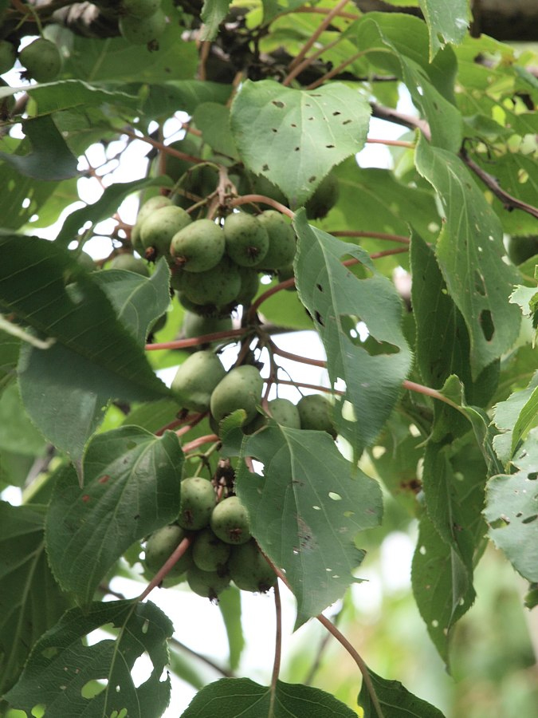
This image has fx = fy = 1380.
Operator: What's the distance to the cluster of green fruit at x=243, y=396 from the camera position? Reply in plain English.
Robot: Relative to the camera, the cluster of green fruit at x=243, y=396 sits at a depth of 53.9 cm.
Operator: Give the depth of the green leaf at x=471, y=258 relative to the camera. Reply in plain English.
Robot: The distance between the lens and the green leaf at x=471, y=258 is 56.0 cm.
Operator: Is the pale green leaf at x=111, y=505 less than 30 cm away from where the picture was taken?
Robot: No.
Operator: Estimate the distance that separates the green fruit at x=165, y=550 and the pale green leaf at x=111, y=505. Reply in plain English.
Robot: The real-world distance between the green fruit at x=165, y=550 and the pale green leaf at x=111, y=505 is approximately 3.3 cm.
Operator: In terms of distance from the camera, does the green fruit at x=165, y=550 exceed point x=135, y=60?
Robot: No.
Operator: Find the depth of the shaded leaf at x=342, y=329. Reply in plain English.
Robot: The distance from the camera to the shaded leaf at x=342, y=329 is 49.7 cm.
